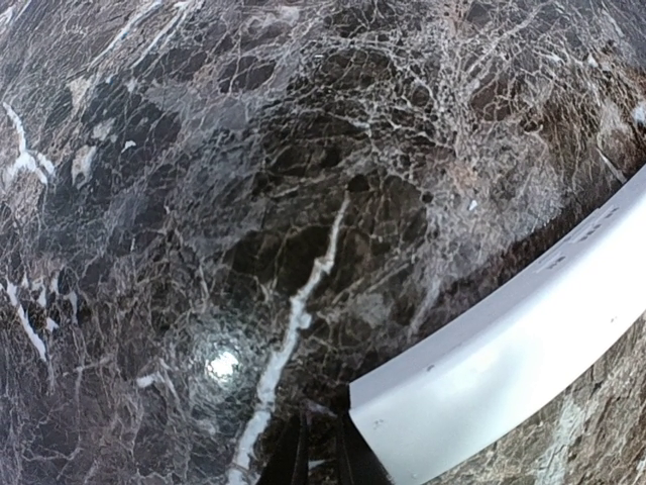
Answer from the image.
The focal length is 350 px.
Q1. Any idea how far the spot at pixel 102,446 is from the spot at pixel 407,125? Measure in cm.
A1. Around 16 cm, point to point.

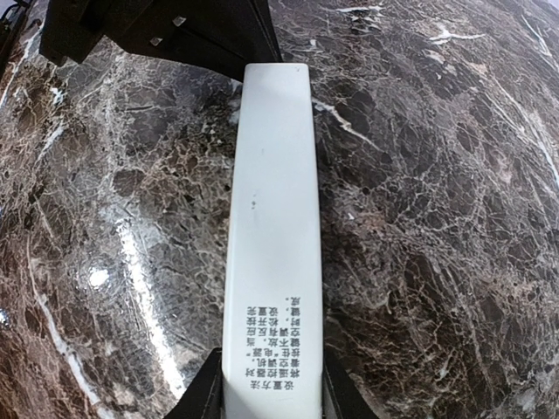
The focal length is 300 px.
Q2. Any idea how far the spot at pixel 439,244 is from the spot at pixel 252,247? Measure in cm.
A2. Around 8 cm, point to point.

